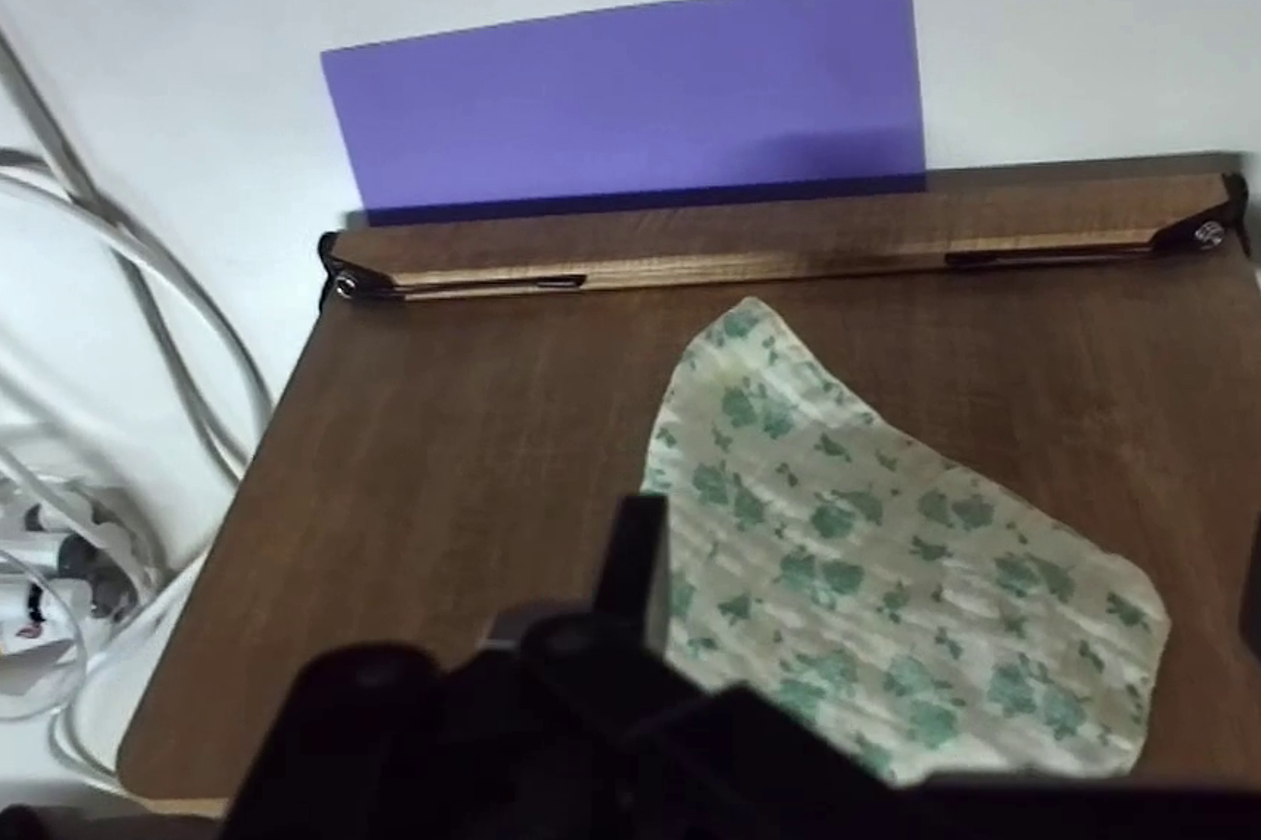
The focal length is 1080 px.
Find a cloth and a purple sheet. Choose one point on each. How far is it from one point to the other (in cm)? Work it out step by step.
Cloth: at (942, 628), depth ≈ 31.9 cm
Purple sheet: at (733, 87), depth ≈ 47.0 cm
Gap in the image plane ≈ 21.7 cm
Depth gap = 47.0 - 31.9 = 15.1 cm
Total distance = √(gap in the image plane² + depth gap²) = √(21.7² + 15.1²) = 26.4 cm
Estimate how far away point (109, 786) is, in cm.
66.7
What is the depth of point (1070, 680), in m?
0.308
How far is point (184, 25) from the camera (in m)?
0.473
